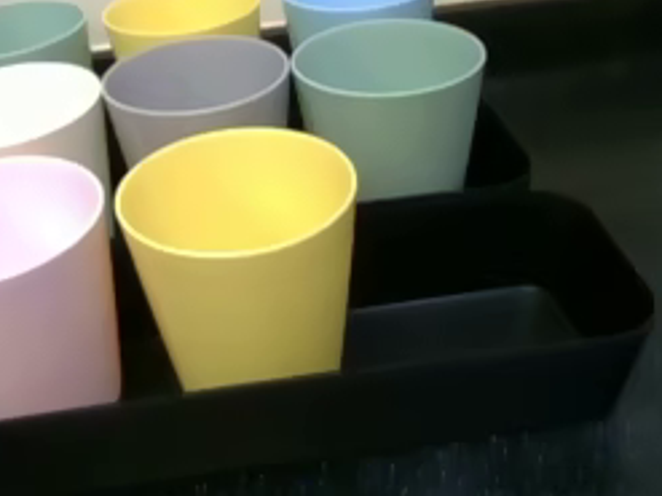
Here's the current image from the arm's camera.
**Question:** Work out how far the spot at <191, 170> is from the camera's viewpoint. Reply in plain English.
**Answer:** Looks like 280mm.

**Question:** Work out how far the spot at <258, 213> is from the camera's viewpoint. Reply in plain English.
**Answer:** Looks like 293mm.

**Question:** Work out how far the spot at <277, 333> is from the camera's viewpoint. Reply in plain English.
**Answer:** Looks like 252mm.

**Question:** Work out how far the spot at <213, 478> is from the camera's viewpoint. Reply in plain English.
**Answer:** Looks like 281mm.

